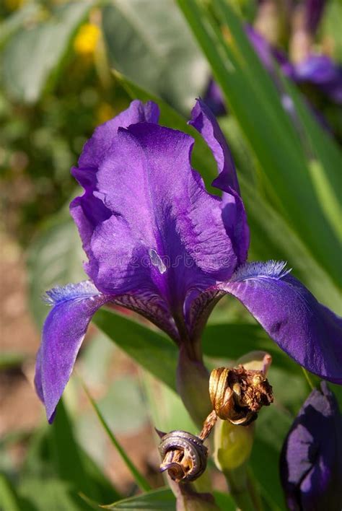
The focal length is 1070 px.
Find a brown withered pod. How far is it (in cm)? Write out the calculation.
Pixel: (239, 393)
Edge pixels: (209, 389), (273, 398)
Span in pixels = √((273 − 209)² + (398 − 389)²) = 65 px
Real span ≈ 1.8 cm
Depth = focal length × real span / span in pixels = 1070 × 1.8 / 65 = 29.6 cm
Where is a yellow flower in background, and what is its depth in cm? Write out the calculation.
Pixel: (86, 39)
Edge pixels: (80, 54), (92, 23)
Span in pixels = √((92 − 80)² + (54 − 23)²) = 33 px
Real span ≈ 2.3 cm
Depth = focal length × real span / span in pixels = 1070 × 2.3 / 33 = 74.6 cm
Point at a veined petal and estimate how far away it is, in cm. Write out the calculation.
Pixel: (155, 218)
Edge pixels: (136, 124), (174, 303)
Span in pixels = √((174 − 136)² + (303 − 124)²) = 183 px
Real span ≈ 5.2 cm
Depth = focal length × real span / span in pixels = 1070 × 5.2 / 183 = 30.4 cm
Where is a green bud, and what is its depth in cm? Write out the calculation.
Pixel: (231, 444)
Edge pixels: (225, 471), (235, 425)
Span in pixels = √((235 − 225)² + (471 − 425)²) = 47 px
Real span ≈ 1.4 cm
Depth = focal length × real span / span in pixels = 1070 × 1.4 / 47 = 31.9 cm
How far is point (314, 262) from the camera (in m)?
0.415
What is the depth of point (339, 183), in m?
0.458
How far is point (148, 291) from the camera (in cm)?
31.6
